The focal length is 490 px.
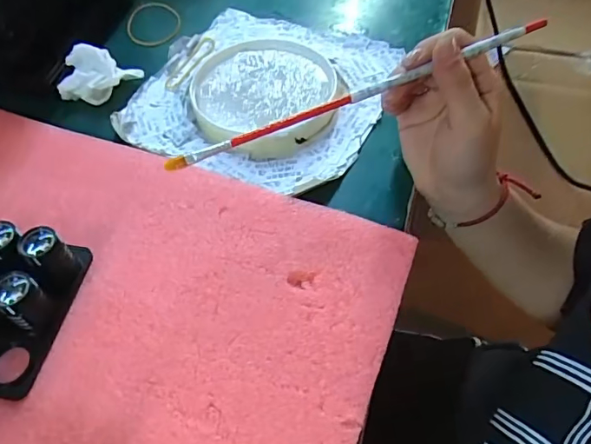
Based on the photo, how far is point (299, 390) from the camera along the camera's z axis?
0.868 feet

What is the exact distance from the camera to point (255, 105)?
392 millimetres

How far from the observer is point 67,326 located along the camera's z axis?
0.954 feet

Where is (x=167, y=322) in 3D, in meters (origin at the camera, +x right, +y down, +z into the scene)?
(-0.077, 0.060, 0.291)

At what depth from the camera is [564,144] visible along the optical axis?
59.4 centimetres

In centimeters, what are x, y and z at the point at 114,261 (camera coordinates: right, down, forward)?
(-11.8, 2.6, 31.5)

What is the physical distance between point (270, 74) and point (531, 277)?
10.47 inches

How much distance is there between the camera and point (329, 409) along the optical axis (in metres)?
0.26

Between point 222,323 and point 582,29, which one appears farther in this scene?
point 582,29

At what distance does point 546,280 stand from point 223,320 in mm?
260

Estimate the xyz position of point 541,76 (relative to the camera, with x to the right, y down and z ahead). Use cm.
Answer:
(28.1, -16.6, 57.1)

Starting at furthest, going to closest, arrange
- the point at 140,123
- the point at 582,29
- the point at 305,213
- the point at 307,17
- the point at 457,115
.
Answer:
1. the point at 582,29
2. the point at 307,17
3. the point at 140,123
4. the point at 305,213
5. the point at 457,115

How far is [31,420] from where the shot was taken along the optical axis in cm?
25.9

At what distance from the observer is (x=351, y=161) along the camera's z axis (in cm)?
37.1

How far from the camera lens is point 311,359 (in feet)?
0.90

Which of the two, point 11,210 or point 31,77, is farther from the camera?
point 31,77

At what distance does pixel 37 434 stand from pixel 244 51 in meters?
0.33

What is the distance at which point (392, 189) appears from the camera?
357 mm

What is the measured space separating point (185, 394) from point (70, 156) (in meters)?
0.21

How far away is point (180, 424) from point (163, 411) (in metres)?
0.01

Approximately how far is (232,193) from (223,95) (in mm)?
101

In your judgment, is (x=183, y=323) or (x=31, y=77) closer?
(x=183, y=323)

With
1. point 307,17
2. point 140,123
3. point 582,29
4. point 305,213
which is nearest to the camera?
point 305,213
